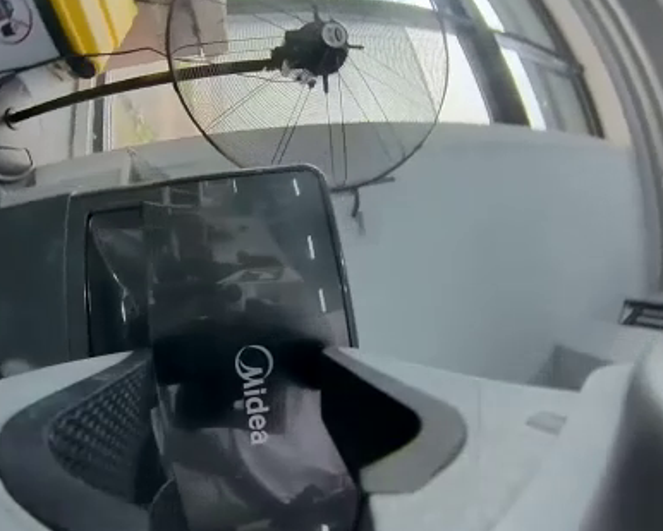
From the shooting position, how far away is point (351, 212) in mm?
942

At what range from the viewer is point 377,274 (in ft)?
3.25

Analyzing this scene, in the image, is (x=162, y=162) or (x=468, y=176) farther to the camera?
(x=468, y=176)

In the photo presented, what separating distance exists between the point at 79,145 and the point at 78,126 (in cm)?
11.6

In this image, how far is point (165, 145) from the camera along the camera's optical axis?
0.68 metres

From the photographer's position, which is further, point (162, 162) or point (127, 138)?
point (127, 138)

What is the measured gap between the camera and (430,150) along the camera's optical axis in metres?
1.04

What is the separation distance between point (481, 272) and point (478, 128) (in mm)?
654

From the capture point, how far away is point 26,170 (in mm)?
461

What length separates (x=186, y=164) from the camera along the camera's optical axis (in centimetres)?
71.1

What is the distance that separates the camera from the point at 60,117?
0.63 m

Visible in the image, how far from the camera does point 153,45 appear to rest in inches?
25.72

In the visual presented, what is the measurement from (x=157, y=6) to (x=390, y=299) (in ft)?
4.58

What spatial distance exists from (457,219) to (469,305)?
36.1 cm

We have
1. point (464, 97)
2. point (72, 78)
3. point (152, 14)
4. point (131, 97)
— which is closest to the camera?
point (152, 14)

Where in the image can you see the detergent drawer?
(213, 270)

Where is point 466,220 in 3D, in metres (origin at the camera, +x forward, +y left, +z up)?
(1.112, -0.579, 0.172)

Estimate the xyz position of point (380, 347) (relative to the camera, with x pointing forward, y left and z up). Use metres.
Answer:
(1.020, -0.190, -0.310)
